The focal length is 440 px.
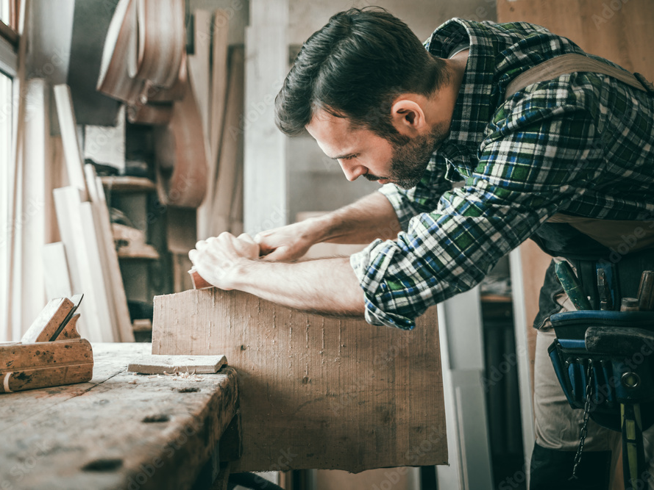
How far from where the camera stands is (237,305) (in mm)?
1052

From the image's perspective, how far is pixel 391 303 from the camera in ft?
2.82

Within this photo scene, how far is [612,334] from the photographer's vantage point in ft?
3.04

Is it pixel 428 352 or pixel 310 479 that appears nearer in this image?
pixel 428 352

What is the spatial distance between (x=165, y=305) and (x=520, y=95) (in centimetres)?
92

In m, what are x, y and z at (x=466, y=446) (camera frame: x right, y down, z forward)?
(0.60, 0.87, 1.92)

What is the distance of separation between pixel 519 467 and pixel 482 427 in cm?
45

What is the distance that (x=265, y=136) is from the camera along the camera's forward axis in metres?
2.13

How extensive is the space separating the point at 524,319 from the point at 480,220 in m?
1.41

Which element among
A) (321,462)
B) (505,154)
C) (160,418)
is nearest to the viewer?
(160,418)

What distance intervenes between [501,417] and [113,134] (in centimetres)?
234

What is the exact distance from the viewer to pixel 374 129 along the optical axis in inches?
40.9

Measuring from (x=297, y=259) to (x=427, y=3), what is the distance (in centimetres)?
182

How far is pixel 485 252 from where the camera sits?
84 centimetres

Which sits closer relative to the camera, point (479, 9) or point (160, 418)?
point (160, 418)

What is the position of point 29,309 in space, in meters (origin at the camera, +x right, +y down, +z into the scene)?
(-1.30, 0.28, 1.88)

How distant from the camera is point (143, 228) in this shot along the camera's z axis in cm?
209

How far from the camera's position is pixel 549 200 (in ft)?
2.78

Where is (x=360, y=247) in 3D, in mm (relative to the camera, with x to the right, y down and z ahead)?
(165, 11, 2199)

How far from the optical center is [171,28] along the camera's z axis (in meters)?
2.05

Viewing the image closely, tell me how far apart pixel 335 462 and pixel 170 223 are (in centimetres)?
150

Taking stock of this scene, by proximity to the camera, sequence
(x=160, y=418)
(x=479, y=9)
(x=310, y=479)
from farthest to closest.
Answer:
(x=479, y=9), (x=310, y=479), (x=160, y=418)

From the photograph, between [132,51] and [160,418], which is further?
[132,51]
